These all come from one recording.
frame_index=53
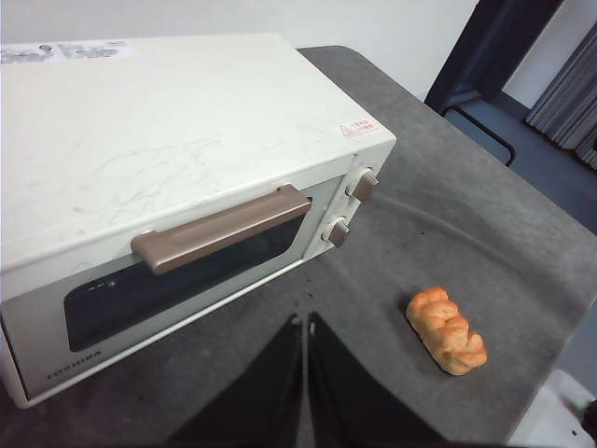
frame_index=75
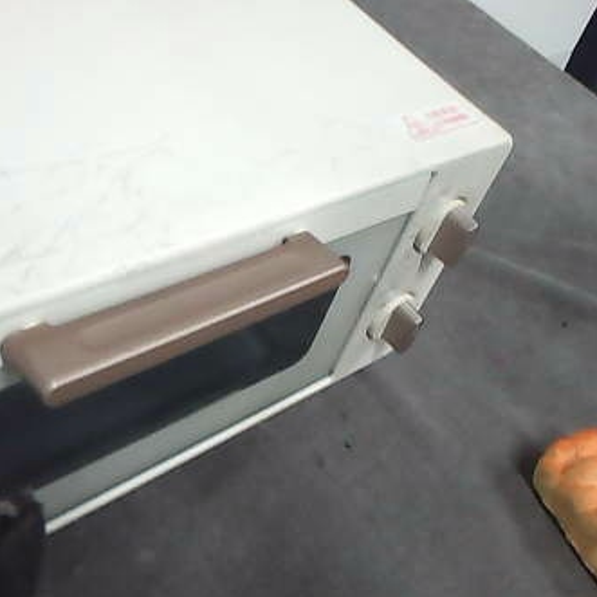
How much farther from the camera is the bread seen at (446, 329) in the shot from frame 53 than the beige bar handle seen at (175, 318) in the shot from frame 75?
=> 21.2 centimeters
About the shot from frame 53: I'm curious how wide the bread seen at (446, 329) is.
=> approximately 6.0 centimeters
